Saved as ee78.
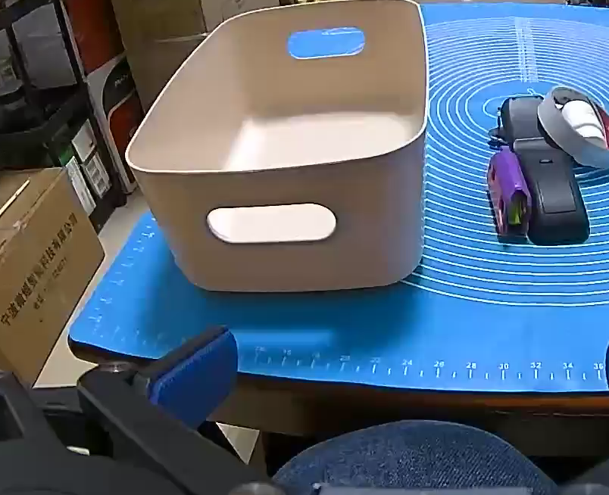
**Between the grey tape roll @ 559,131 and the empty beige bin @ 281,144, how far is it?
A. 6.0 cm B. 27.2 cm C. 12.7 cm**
B. 27.2 cm

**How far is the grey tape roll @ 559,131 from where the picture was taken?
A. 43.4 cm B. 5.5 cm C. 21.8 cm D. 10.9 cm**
A. 43.4 cm

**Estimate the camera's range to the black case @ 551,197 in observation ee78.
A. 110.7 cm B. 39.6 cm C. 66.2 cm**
B. 39.6 cm

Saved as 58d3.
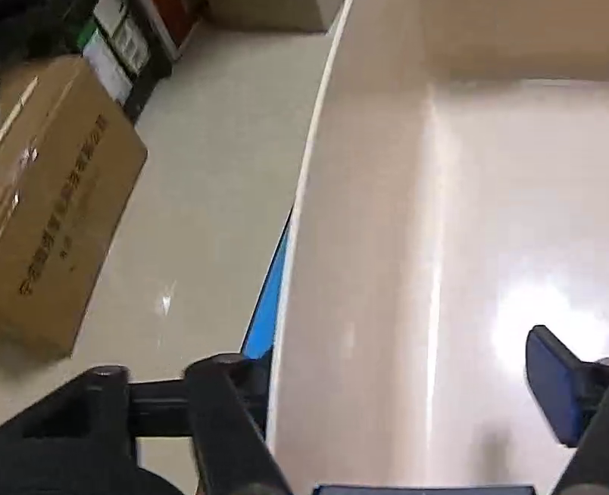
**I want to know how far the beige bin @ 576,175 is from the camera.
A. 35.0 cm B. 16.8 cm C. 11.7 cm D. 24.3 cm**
D. 24.3 cm

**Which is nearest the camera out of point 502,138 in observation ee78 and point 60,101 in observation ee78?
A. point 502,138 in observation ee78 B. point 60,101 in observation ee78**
A. point 502,138 in observation ee78

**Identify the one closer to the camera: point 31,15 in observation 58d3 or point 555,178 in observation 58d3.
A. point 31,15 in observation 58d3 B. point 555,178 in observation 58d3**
B. point 555,178 in observation 58d3

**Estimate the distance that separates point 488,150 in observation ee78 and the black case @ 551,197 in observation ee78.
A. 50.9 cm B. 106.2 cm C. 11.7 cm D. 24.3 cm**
C. 11.7 cm

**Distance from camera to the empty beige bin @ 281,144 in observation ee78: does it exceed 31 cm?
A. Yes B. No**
A. Yes

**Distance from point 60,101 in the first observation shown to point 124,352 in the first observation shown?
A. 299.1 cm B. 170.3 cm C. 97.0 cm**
C. 97.0 cm

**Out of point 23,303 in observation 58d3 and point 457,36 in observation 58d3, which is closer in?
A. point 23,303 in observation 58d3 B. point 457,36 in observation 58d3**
B. point 457,36 in observation 58d3

